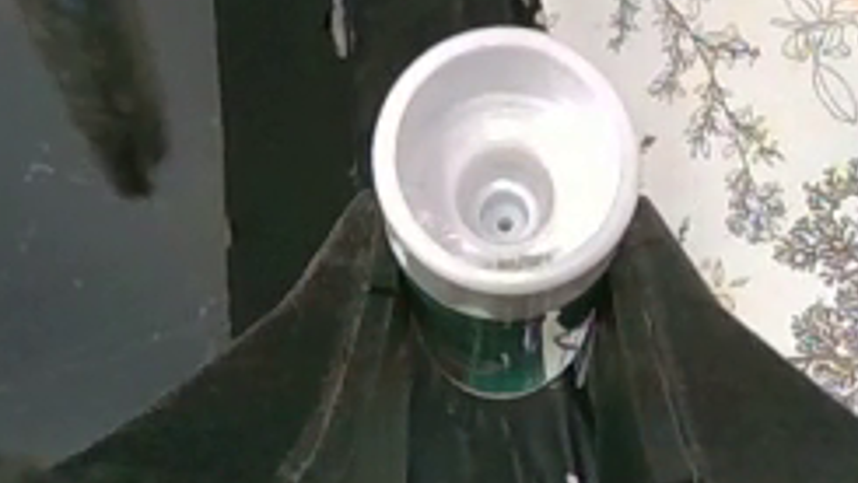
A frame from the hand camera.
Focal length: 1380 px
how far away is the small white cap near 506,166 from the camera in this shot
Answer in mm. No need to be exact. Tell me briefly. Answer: The camera sees the small white cap near 506,166 at a depth of 101mm.
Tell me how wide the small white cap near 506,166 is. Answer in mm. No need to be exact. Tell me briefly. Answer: The real-world width of the small white cap near 506,166 is close to 19mm.
